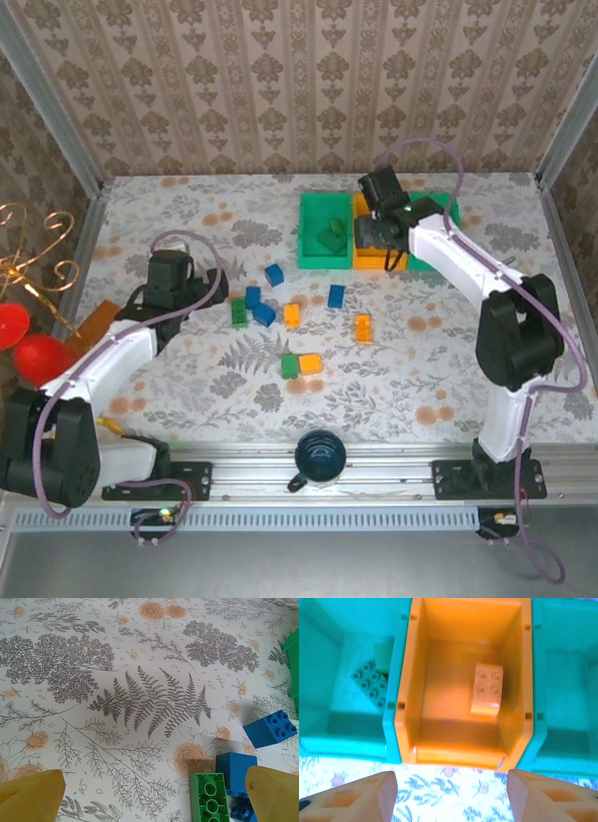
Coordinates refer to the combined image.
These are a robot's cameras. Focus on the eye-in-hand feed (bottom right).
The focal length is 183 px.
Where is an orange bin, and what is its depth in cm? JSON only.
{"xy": [465, 682], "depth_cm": 24.3}
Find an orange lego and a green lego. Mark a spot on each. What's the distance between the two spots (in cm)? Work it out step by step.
Orange lego: pixel (486, 694), depth: about 20.0 cm
Green lego: pixel (372, 684), depth: about 22.2 cm
Gap across the image: about 13.6 cm
Depth gap = 22.2 - 20.0 = 2.2 cm
Straight-line distance = sqrt(gap across the image^2 + depth gap^2) = sqrt(13.6^2 + 2.2^2) = 13.8 cm
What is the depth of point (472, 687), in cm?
22.5
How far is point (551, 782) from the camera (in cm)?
7.4
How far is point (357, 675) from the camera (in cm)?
22.3
